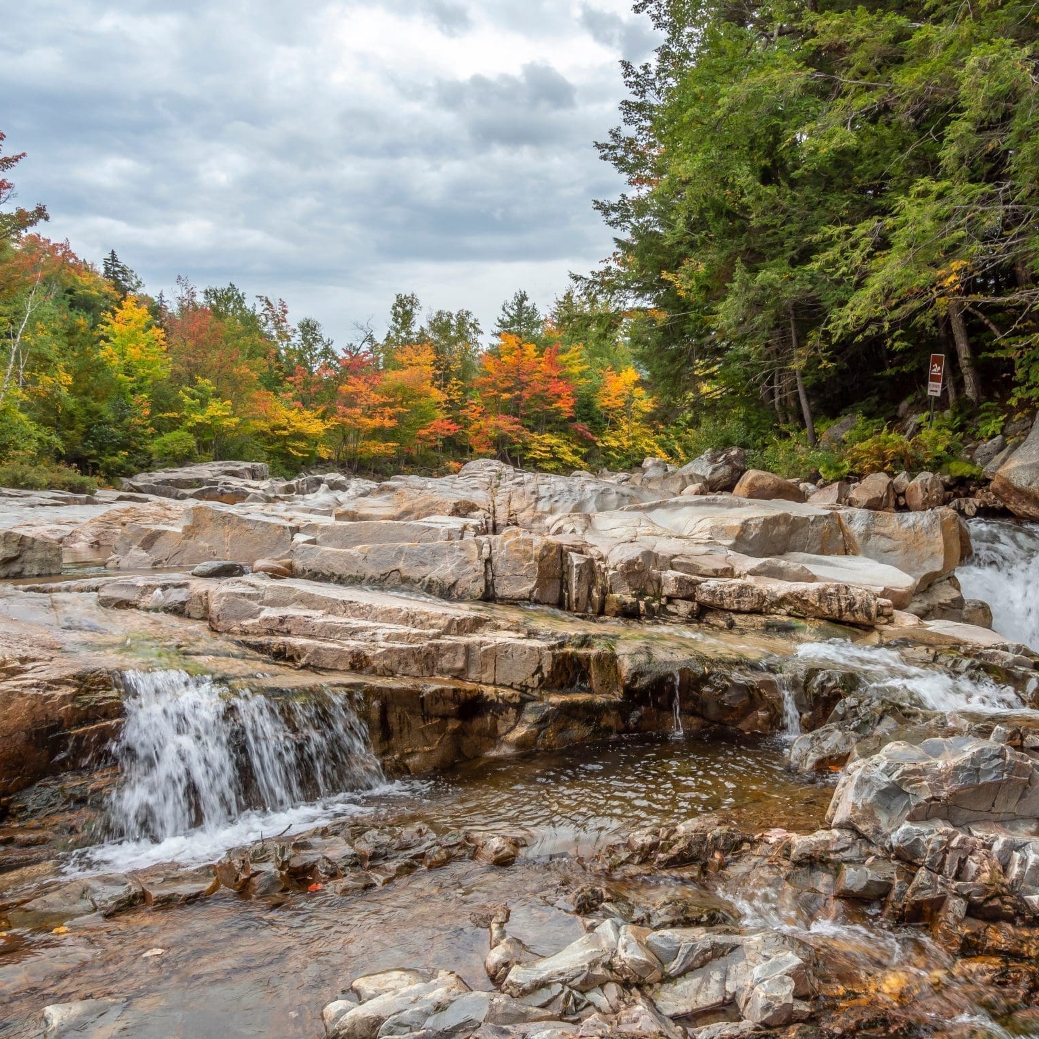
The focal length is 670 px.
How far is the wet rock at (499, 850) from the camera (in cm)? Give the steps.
Opposite edges: (476, 850), (519, 850)
Real size ≈ 32.5 cm
Size in pixels = 519 - 476 = 43 px
Distance from the camera = focal length · real size / size in pixels = 670 · 32.5 / 43 = 506.4 cm
